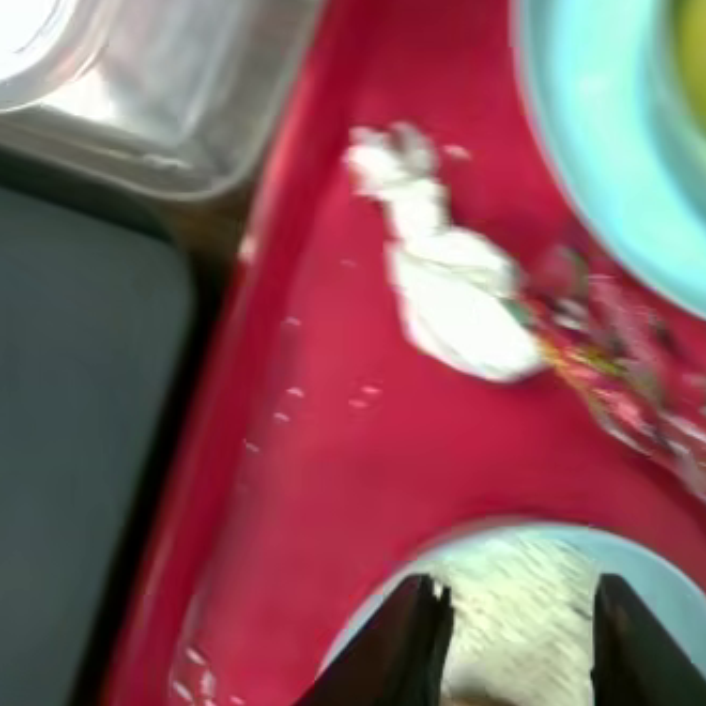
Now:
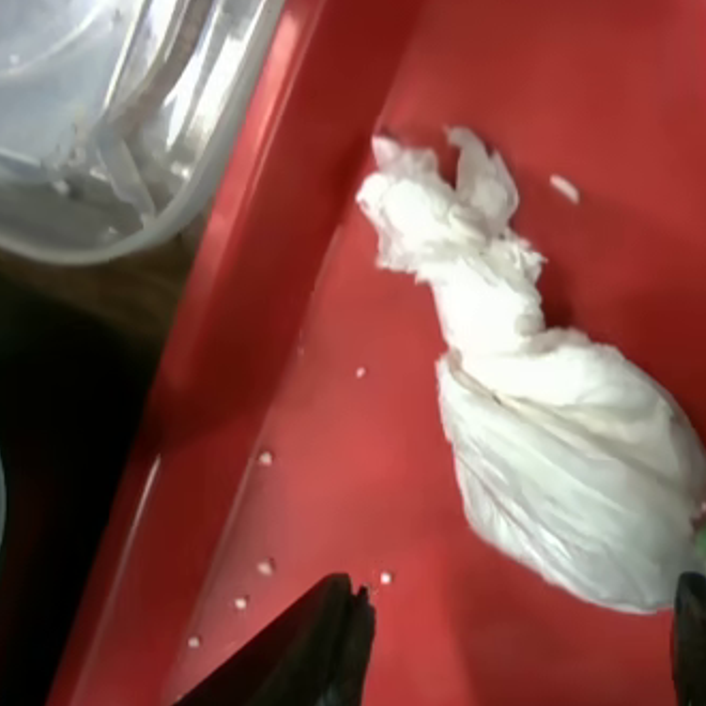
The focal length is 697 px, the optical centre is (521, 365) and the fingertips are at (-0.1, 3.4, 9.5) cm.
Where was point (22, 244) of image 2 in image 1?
[144, 192]
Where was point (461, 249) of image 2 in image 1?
[404, 183]
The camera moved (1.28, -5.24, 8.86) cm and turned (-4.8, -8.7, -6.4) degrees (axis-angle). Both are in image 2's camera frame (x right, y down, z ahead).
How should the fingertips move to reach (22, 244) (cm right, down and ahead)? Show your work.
Match in image 1: (144, 192)
Lens distortion: small
Corrected for the turn = (144, 192) rotated by (4.8, 8.7, 6.4) degrees = (287, 108)
Parallax in x = 287 - 22 = 265 px
Pixels from centre = 287 - 521 = -234 px
Depth = (focal length * move right - pixels from centre * move ahead) / parallax = (697 * 1.28 - (-234) * 8.86) / 265 = (892.16 - (-2073.24)) / 265 = 2965.4 / 265 = 11.2 cm
Right of the camera = (x - centre x) * depth / focal length = (22 - 521) * 11.2 / 697 = -8.0 cm
Down from the camera = (y - centre y) * depth / focal length = (244 - 365) * 11.2 / 697 = -1.9 cm
Offset = (right, down, depth) - fingertips = (-8.0, -1.9, 11.2) - (-0.1, 3.4, 9.5) = (-7.9, -5.3, 1.7) cm
Between the fingers? no
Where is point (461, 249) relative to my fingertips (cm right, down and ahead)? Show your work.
Match in image 1: (404, 183)
Lens distortion: small
Corrected for the turn = (404, 183) rotated by (4.8, 8.7, 6.4) degrees = (534, 115)
Parallax in y = 115 - 249 = -134 px
Pixels from centre = 115 - 365 = -250 px
Depth = (focal length * move down - pixels from centre * move ahead) / parallax = (697 * (-5.24) - (-250) * 8.86) / (-134) = (-3652.28 - (-2215)) / (-134) = -1437.28 / (-134) = 10.7 cm
Right of the camera = (x - centre x) * depth / focal length = (461 - 521) * 10.7 / 697 = -0.9 cm
Down from the camera = (y - centre y) * depth / focal length = (249 - 365) * 10.7 / 697 = -1.8 cm
Offset = (right, down, depth) - fingertips = (-0.9, -1.8, 10.7) - (-0.1, 3.4, 9.5) = (-0.8, -5.2, 1.2) cm
Between the fingers? no
